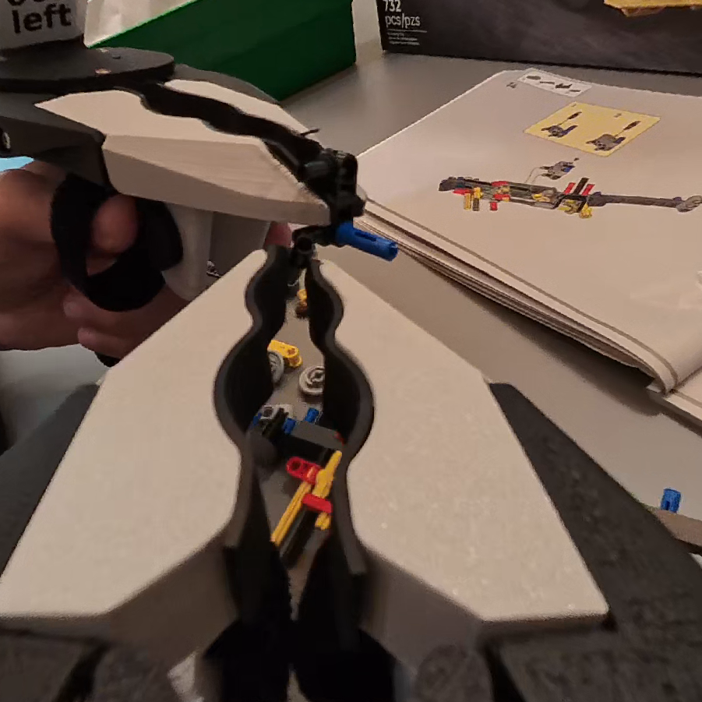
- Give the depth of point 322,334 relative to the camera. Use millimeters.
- 128 mm
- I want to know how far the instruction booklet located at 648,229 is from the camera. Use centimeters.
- 31.4 cm
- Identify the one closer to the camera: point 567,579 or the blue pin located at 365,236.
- point 567,579
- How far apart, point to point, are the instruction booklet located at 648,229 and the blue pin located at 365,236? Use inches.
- 8.4 in
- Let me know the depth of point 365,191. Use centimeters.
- 39.7 cm
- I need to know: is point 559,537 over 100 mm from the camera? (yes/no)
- no
